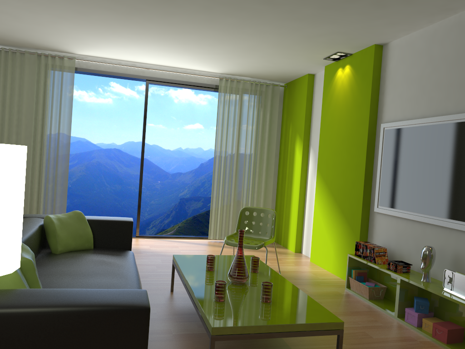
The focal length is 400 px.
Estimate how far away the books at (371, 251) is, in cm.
404.8
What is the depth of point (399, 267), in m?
3.62
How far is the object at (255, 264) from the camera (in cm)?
339.2
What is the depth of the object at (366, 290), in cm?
407.5
